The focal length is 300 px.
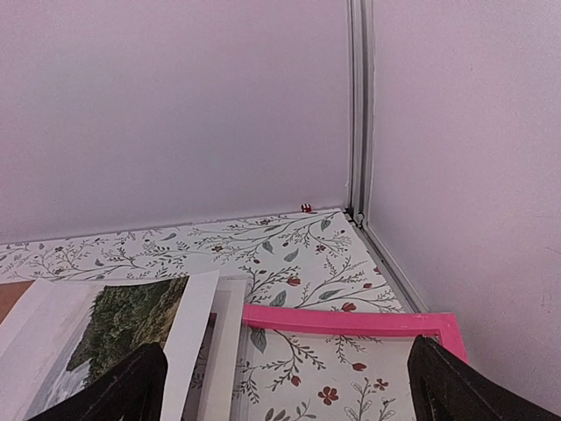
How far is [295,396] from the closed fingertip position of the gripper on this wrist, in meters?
0.154

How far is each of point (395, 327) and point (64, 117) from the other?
0.548 m

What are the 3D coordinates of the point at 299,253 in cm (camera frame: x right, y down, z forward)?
(2.3, 5.8, 39.0)

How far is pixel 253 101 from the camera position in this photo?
0.431m

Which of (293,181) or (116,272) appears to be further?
(293,181)

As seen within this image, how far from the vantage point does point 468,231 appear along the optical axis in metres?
0.252

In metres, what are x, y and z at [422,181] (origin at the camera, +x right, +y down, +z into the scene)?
(0.168, -0.032, 0.331)

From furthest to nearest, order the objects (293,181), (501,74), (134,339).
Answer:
1. (293,181)
2. (134,339)
3. (501,74)

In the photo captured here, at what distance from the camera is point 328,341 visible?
26.0 centimetres

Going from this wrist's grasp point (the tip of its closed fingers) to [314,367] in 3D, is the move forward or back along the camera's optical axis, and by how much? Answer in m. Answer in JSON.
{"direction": "forward", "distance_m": 0.142}

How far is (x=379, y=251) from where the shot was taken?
454mm

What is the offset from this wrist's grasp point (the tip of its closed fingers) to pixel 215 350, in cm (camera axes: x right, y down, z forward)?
(-6.0, 7.1, 14.4)

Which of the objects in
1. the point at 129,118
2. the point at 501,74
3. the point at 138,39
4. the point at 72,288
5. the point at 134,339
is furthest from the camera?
the point at 129,118

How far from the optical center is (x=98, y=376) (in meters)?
0.198

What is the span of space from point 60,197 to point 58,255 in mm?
110

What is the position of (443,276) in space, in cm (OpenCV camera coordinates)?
(18.3, 7.7, 29.9)

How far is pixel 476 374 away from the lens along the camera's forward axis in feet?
0.202

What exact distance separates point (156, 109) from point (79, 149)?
0.511ft

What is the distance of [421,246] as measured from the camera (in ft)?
1.140

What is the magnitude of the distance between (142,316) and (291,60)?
15.48 inches

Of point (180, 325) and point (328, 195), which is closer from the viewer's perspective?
point (180, 325)

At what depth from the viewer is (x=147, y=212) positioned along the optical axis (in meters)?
0.481

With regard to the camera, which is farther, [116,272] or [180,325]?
[116,272]

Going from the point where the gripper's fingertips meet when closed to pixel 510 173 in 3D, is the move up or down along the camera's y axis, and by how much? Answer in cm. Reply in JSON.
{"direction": "up", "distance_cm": 8.1}

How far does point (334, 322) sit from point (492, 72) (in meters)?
0.261

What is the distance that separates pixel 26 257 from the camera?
15.58 inches

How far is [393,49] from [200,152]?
1.055ft
